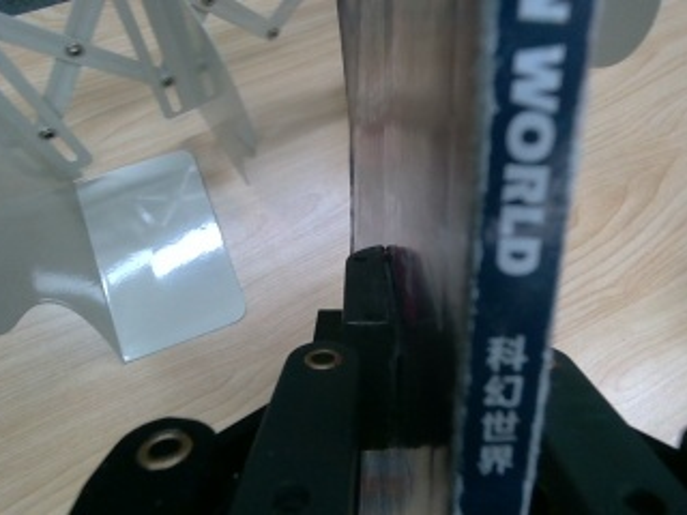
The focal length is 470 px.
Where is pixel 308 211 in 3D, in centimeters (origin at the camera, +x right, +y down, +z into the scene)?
(-2.6, -3.4, 34.5)

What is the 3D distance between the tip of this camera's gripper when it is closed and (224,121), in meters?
0.208

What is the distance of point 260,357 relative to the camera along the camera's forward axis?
12.29 inches

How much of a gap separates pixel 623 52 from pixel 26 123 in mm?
341

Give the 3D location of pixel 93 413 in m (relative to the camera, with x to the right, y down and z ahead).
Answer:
(-0.156, 0.097, 0.294)

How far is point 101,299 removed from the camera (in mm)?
312

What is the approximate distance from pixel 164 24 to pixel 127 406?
0.230 meters

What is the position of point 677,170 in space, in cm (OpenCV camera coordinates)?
(28.2, -7.4, 38.3)

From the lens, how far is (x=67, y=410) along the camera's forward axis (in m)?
0.293

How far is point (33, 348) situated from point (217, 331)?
11.6cm

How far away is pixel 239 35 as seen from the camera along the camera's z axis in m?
0.387

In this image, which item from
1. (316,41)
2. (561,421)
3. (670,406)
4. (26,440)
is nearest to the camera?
(561,421)

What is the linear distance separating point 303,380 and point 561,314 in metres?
0.316

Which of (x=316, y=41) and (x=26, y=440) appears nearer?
(x=26, y=440)

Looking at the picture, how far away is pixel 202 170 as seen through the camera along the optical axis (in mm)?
348

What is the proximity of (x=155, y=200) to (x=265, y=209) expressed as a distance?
77mm

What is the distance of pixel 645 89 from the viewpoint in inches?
15.97

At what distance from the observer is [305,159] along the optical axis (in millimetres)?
358

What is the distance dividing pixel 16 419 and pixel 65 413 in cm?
2.9

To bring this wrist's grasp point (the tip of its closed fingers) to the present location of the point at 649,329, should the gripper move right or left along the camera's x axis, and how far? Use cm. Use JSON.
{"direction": "right", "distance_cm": 21.6}

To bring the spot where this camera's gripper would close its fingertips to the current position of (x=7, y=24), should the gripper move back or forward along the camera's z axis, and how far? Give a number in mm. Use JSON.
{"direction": "forward", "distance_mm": 110}

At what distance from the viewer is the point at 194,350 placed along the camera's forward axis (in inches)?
12.21

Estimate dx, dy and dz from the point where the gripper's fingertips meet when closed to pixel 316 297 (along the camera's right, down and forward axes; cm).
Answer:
(-3.2, 2.6, 21.6)

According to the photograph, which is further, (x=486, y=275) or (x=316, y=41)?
(x=316, y=41)

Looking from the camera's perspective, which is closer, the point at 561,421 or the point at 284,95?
the point at 561,421

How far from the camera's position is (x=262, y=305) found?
12.69 inches

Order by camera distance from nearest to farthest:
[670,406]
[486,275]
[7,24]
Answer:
1. [486,275]
2. [7,24]
3. [670,406]
